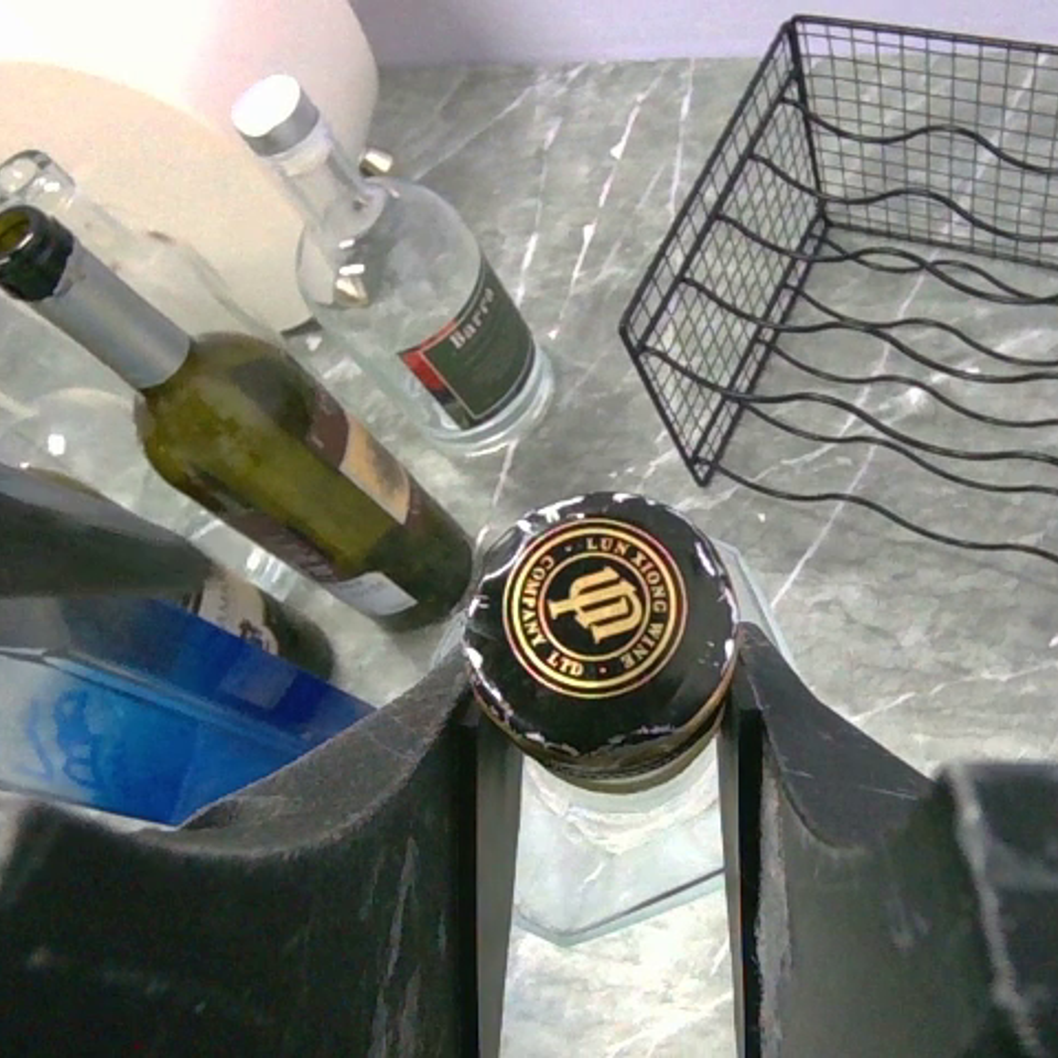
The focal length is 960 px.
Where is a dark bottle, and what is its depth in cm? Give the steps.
Location: (256, 446)
Edges: (163, 477), (281, 348)
Span in pixels = √((281 - 163)² + (477 - 348)²) = 175 px
Real span ≈ 7.1 cm
Distance = focal length · real span / span in pixels = 960 · 7.1 / 175 = 38.9 cm
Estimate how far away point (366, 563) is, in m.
0.47
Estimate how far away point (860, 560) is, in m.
0.50
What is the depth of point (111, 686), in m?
0.32
